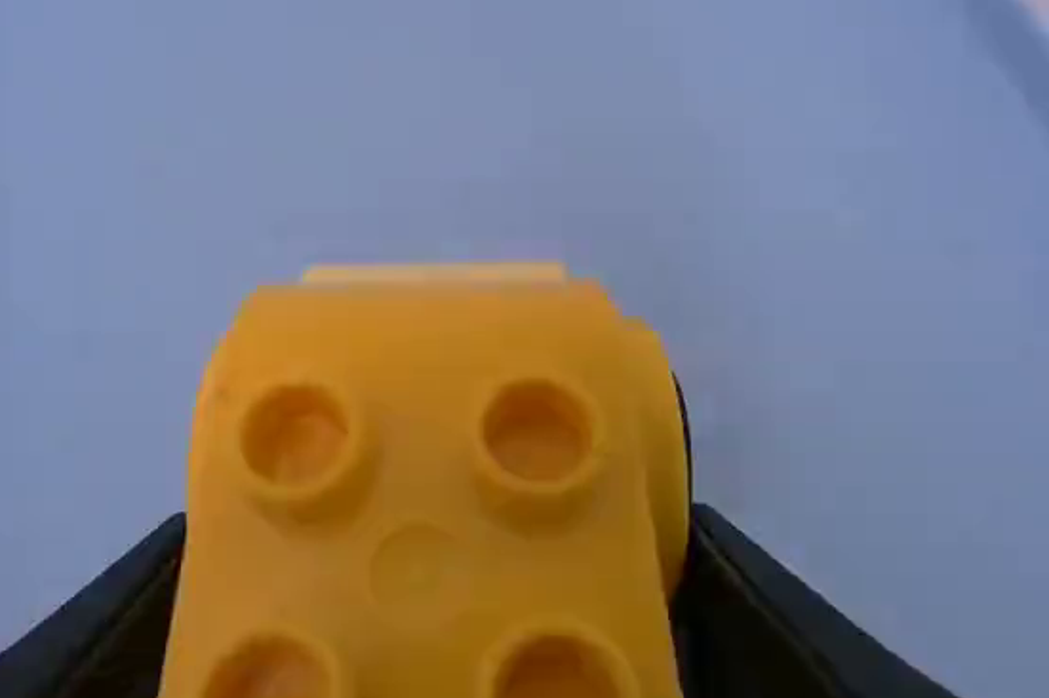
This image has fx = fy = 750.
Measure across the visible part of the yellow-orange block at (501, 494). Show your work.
Real size: about 5.1 cm
Edges: (187, 494), (690, 494)
Size in the image = 690 - 187 = 503 px
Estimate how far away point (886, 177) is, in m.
0.176
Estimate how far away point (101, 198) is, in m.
0.165
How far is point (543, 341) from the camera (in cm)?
7.1
